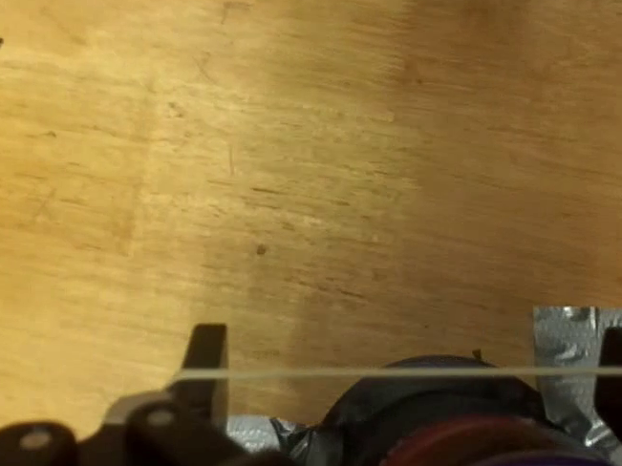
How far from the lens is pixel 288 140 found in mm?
287

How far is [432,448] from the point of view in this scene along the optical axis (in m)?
0.18

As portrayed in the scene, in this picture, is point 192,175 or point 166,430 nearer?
point 166,430

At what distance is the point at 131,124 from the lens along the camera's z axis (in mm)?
289

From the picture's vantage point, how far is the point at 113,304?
27.7 centimetres

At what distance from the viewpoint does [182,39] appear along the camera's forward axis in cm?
29.4

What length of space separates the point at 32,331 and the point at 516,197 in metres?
0.20

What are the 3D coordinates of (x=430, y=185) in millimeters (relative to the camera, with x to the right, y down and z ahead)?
(47, -19, 283)

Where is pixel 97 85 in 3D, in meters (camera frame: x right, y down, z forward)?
(-0.089, -0.062, 0.291)

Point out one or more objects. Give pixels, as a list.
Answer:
- pale rubber band [356,372]

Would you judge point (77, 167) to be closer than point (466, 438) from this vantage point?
No

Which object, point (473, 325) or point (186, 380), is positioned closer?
point (186, 380)

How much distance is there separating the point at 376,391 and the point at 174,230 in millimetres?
102

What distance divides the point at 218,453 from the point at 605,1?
267mm

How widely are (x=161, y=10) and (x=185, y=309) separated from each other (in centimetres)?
12.7

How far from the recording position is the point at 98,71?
0.959 feet

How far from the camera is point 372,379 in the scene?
0.27m

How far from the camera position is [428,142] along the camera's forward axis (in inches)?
11.26
